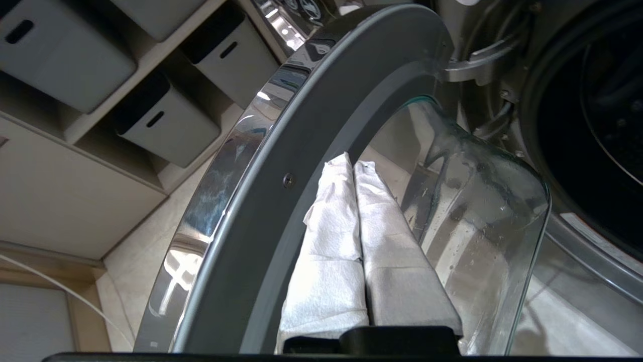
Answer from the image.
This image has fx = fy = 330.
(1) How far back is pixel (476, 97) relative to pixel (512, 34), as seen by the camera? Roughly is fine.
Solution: 86 mm
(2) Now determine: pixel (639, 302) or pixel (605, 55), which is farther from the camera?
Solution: Pixel (639, 302)
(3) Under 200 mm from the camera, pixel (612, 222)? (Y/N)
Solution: N
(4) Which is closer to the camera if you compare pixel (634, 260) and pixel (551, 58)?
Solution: Pixel (551, 58)
